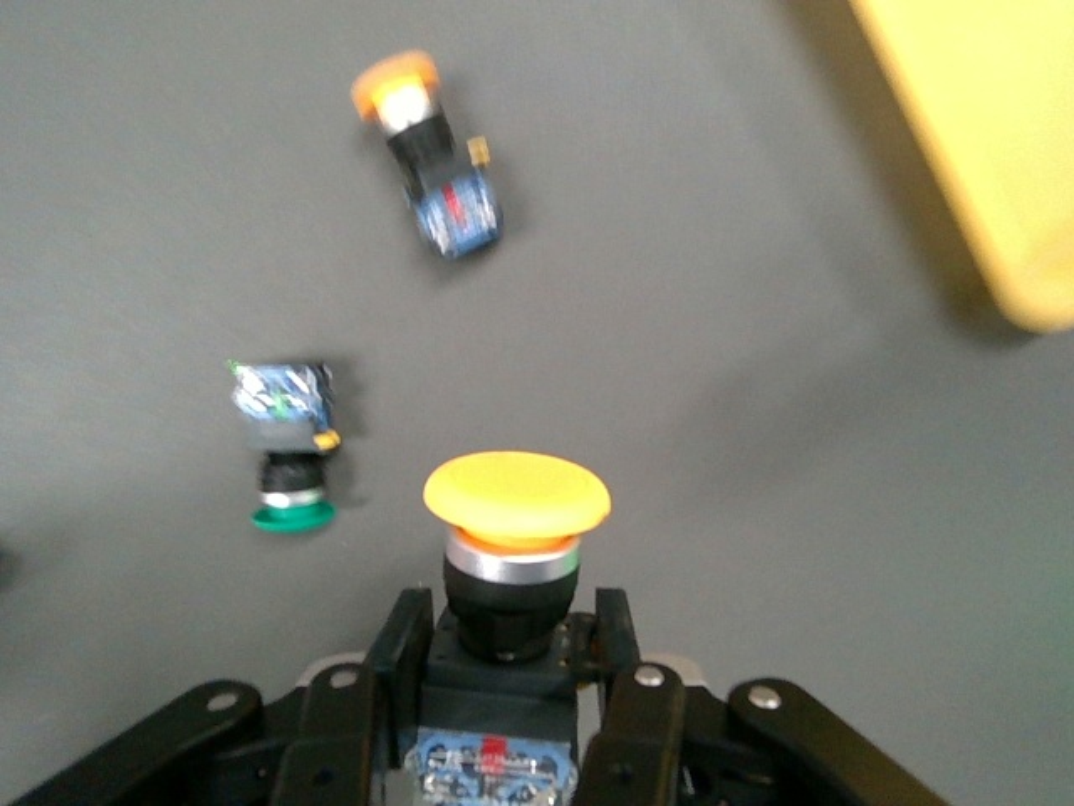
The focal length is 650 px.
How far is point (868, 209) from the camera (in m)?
0.321
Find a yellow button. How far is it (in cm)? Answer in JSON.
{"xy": [516, 499], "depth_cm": 12.7}
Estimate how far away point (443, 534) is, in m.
0.342
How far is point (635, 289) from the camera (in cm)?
32.3
